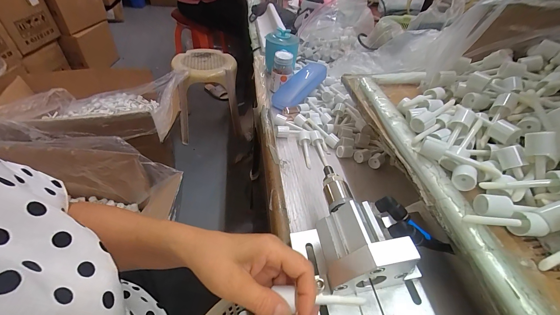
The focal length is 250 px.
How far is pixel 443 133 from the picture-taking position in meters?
0.299

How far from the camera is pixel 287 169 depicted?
0.406 meters

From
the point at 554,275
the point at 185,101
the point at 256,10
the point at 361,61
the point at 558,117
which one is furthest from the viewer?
the point at 185,101

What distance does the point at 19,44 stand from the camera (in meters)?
1.410

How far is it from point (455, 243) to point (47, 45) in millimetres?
2274

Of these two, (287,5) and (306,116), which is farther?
(287,5)

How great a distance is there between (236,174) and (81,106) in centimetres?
74.1

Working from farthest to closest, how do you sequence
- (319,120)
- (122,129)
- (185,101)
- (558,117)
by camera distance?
(185,101) > (122,129) > (319,120) > (558,117)

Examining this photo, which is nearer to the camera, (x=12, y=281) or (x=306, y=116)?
(x=12, y=281)

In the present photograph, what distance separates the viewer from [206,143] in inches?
61.14

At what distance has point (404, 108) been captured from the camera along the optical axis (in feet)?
1.103

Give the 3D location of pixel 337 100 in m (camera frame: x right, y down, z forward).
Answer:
(0.122, -0.119, 0.526)

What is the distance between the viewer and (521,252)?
0.692 ft

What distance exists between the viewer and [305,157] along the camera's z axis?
0.423m

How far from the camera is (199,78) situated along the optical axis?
50.03 inches

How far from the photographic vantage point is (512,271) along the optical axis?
18.4 cm

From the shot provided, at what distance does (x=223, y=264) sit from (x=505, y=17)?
0.465 meters

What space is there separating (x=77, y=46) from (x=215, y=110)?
1029 millimetres

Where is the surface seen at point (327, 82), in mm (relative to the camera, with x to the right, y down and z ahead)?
(113, -178, 590)

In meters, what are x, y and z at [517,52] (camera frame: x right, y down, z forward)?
(0.350, -0.155, 0.369)

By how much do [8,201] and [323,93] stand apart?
486 mm

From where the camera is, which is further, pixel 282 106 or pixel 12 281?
pixel 282 106

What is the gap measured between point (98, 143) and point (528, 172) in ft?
3.000
